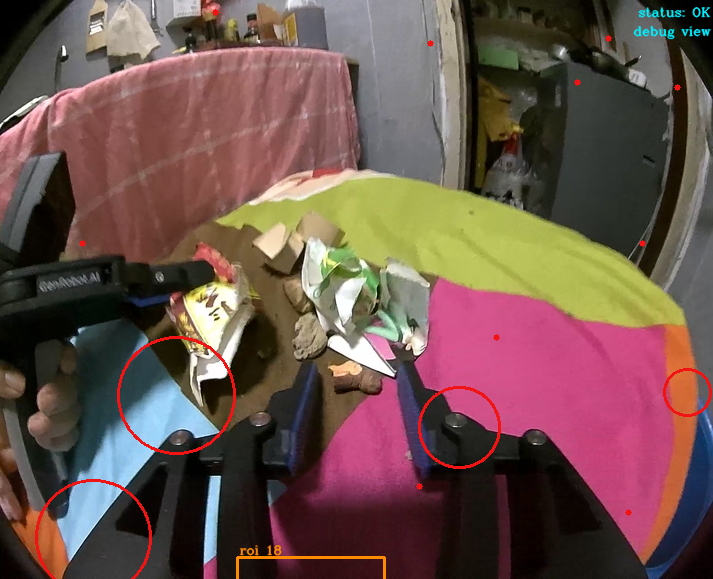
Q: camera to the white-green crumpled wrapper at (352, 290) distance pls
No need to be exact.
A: 127 mm
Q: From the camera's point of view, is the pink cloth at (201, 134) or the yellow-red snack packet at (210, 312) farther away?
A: the pink cloth
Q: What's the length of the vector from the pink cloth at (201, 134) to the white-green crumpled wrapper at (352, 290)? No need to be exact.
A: 317 mm
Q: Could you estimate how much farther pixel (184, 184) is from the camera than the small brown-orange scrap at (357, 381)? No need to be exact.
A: 161 mm
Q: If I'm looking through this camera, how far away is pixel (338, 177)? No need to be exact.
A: 327 mm
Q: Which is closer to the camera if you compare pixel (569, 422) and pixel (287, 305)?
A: pixel (569, 422)
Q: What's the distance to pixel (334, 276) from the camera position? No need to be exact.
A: 133 mm
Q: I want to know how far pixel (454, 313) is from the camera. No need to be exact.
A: 147 mm
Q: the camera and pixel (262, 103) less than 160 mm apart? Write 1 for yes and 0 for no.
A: 0
